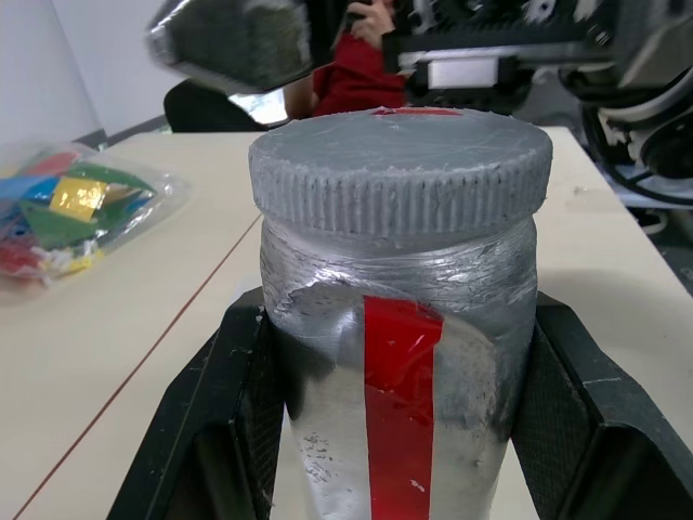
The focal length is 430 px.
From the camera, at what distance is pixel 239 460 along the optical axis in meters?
0.062

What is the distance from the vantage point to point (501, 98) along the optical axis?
113mm

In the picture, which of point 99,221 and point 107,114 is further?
point 107,114

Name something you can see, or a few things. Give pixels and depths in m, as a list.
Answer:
- jar [396, 358]: 0.064 m

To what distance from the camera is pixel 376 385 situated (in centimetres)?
6.7

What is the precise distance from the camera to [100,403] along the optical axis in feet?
0.815

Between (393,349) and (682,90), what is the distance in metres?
0.250

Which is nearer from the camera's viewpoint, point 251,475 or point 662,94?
point 251,475

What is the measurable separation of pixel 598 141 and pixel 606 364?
0.274 meters

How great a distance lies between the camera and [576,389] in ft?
0.198

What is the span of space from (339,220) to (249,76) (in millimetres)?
46

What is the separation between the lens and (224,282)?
34.5cm

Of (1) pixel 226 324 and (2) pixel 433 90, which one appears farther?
(2) pixel 433 90

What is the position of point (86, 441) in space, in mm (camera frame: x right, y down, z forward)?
(-139, 97, 227)

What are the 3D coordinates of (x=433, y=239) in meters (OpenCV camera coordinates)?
(0.012, -0.003, 0.056)

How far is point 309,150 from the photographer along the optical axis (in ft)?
0.208

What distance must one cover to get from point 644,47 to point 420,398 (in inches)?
3.18

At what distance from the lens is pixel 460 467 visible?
0.074m
